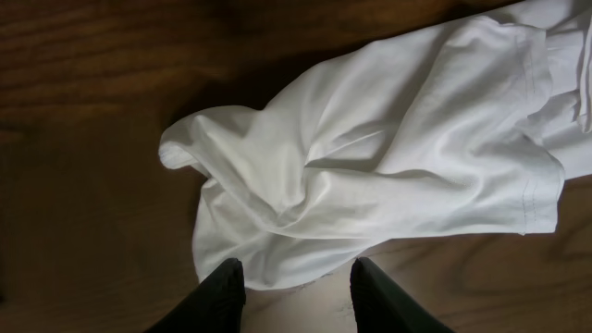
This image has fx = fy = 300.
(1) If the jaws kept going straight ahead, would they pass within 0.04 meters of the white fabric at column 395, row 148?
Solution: No
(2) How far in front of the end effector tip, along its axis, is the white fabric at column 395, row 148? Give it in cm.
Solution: 11.0
